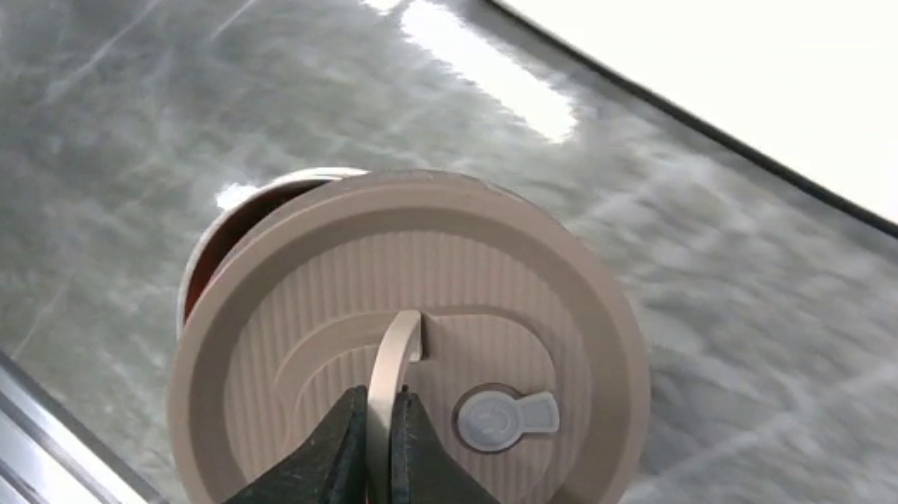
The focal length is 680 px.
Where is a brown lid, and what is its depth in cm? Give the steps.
Pixel: (522, 308)
Edges: (181, 336), (643, 347)
Size in pixels = √((643 - 181)² + (347 - 336)²) = 462 px
Physical size ≈ 11.4 cm
Depth = focal length · physical size / size in pixels = 680 · 11.4 / 462 = 16.8 cm
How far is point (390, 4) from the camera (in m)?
0.270
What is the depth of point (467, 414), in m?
0.173
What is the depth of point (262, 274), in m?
0.169
